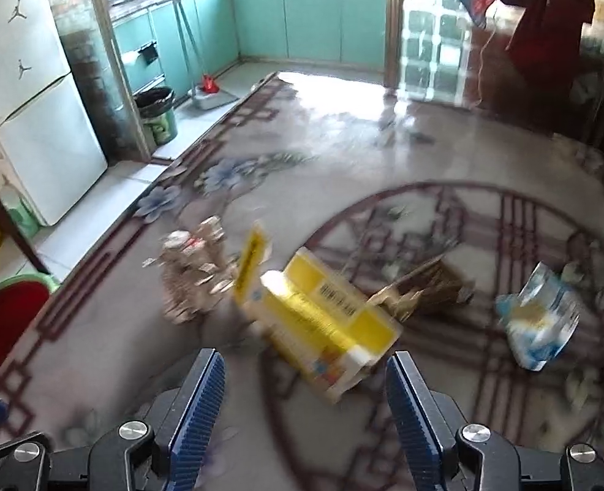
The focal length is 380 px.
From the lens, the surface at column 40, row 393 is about 27.8 cm away.
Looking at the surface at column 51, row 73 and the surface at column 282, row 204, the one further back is the surface at column 51, row 73.
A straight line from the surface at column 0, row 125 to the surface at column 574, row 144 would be 188.0 cm long.
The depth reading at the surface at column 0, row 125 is 115.8 cm.
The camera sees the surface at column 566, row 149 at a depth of 49.5 cm.
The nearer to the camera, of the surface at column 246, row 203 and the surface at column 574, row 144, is the surface at column 246, row 203.
